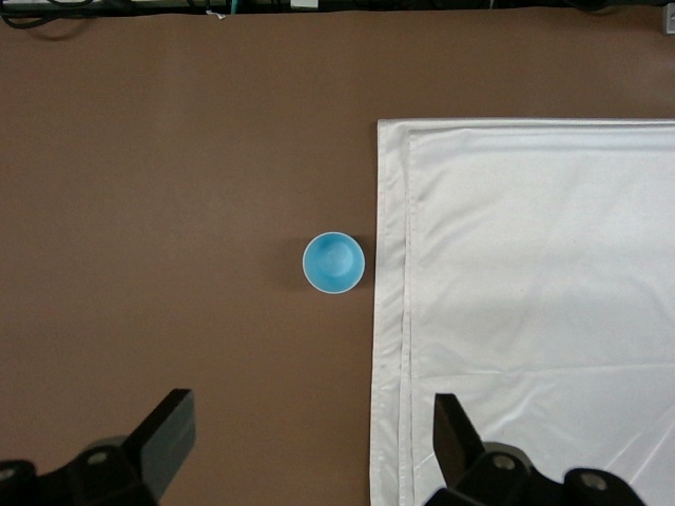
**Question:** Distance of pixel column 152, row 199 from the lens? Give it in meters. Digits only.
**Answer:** 0.587

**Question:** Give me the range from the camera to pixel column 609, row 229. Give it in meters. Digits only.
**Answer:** 0.583

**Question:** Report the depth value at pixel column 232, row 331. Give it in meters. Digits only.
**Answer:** 0.596

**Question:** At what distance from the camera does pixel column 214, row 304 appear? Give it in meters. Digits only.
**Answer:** 0.594

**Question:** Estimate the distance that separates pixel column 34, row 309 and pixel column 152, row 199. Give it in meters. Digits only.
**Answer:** 0.240

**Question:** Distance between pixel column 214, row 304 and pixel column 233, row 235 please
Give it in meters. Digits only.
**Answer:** 0.104

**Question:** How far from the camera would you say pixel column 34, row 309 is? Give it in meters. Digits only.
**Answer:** 0.595

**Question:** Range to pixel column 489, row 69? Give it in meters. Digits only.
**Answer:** 0.575

